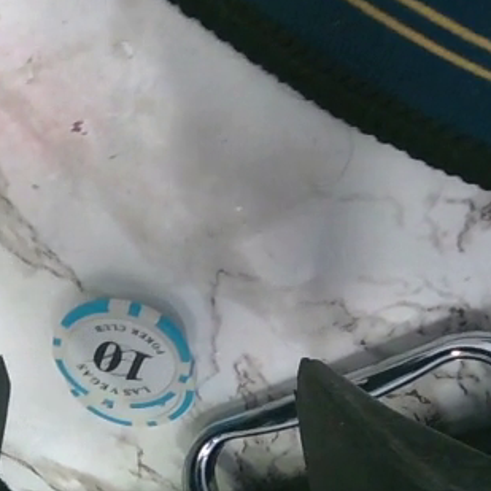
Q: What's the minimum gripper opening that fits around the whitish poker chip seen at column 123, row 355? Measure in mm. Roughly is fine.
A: About 42mm
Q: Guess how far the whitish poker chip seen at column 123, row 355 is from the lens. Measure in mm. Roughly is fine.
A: About 179mm
